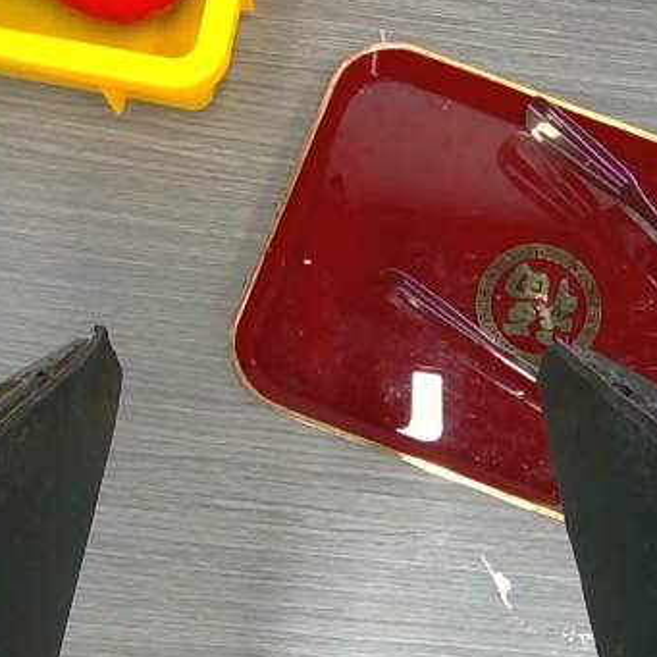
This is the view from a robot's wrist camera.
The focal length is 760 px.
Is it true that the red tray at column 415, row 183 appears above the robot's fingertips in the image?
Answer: Yes
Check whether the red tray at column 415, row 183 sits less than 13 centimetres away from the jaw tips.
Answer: No
